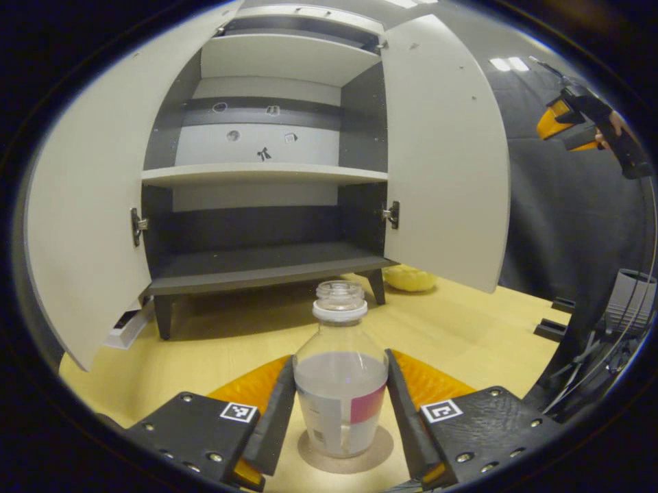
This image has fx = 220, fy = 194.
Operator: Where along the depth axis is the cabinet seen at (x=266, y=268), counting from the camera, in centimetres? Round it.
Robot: 42 cm
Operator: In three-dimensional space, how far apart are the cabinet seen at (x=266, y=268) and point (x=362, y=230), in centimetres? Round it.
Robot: 27 cm
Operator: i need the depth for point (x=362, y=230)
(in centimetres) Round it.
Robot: 56 cm
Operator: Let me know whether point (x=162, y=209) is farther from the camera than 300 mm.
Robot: yes
